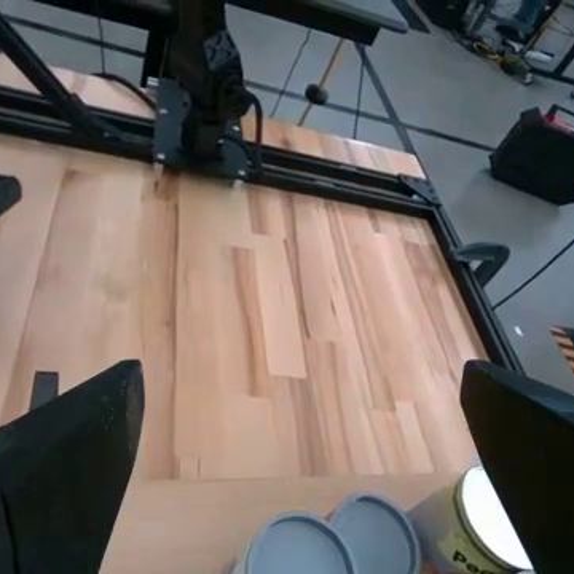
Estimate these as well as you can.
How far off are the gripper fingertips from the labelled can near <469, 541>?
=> about 275 mm
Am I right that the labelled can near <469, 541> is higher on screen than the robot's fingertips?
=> no
